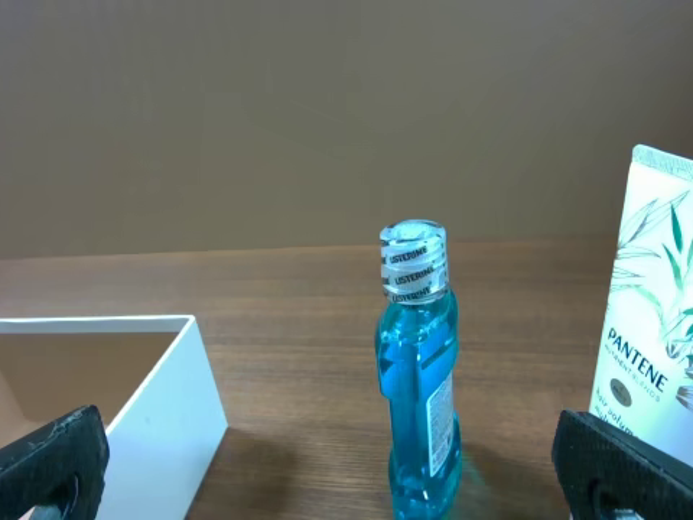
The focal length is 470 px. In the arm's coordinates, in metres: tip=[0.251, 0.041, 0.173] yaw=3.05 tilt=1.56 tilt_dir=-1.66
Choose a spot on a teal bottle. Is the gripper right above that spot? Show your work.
Teal bottle: pixel (419, 322)
Spot straight below the gripper: below the picture
Offset right in the picture ≈ 0.030 m
Offset up in the picture ≈ 0.114 m
Picture right, in the arm's axes = (cos(yaw), sin(yaw)) = (cos(3.05), sin(3.05)) = (-0.996, 0.091)
Picture up, in the arm's axes = (-sin(yaw), cos(yaw)) = (-0.091, -0.996)
Move = offset right * picture right + offset up * picture up = 0.030 * (-0.996, 0.091) + 0.114 * (-0.091, -0.996) = (-0.040, -0.111) m
New position = tip + move = (0.251, 0.041) + (-0.040, -0.111) = (0.211, -0.070) m
Distance to move = sqrt((-0.040)^2 + (-0.111)^2) = 0.118 m
Lined up (within 0.02 m)? 0.118 >= 0.02, so no
